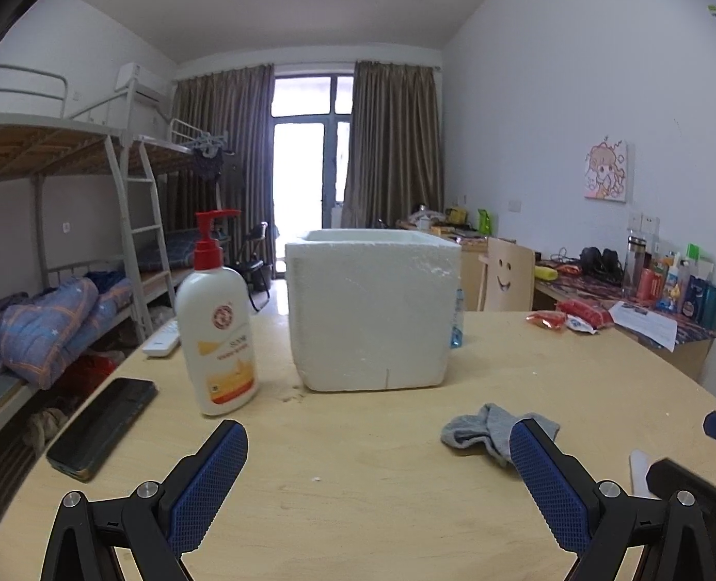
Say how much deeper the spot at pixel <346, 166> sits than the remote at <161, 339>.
~3.163 m.
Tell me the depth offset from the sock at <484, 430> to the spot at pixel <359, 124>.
~3.101 m.
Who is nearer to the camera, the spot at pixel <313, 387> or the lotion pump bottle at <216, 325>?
The lotion pump bottle at <216, 325>.
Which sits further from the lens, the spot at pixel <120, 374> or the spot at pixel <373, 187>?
The spot at pixel <373, 187>.
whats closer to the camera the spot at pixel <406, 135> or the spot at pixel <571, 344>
The spot at pixel <571, 344>.
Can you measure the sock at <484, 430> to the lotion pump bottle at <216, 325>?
~0.256 m.
